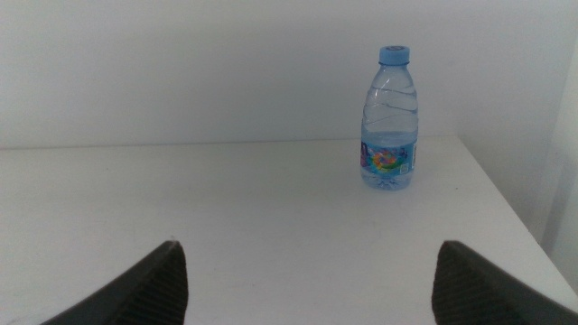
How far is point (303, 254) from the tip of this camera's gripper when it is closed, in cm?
29.1

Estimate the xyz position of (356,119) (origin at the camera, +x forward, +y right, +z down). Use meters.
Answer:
(0.635, 0.104, -0.067)

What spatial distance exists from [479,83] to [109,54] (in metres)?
0.543

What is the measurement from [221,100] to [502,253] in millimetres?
433

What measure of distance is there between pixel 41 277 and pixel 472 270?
41.4cm

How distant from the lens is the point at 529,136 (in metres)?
0.625

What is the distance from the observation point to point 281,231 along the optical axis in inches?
17.28

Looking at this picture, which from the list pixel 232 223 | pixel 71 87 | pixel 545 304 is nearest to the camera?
pixel 545 304

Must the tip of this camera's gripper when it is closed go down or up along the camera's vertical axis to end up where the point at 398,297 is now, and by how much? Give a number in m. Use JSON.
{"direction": "down", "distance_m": 0.082}

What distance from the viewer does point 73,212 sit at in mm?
492

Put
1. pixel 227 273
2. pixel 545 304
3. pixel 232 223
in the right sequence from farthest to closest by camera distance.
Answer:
pixel 232 223, pixel 227 273, pixel 545 304

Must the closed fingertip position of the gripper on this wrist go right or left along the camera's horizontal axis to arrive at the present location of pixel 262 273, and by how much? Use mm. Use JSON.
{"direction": "left", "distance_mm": 31}

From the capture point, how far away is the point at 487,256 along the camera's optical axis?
1.259ft

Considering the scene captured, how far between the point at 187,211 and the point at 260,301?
0.175m

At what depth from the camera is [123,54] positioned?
60.9 centimetres

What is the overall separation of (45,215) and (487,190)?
1.733ft

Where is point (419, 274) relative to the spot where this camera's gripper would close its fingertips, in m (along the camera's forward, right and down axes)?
(0.250, 0.111, 0.069)

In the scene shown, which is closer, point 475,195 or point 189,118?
point 475,195

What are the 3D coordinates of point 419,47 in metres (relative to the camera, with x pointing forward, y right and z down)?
(0.575, 0.183, -0.161)

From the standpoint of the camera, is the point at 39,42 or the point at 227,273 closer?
the point at 227,273

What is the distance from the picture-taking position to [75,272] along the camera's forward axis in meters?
0.395

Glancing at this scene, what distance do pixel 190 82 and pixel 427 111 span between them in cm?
36.3

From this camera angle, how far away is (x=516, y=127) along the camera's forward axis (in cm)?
62.0

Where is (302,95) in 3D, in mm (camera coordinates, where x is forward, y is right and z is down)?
(621, 21, -102)

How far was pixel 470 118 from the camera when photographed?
2.031 feet

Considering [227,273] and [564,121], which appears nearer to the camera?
[227,273]

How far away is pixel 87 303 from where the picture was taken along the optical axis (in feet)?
0.267
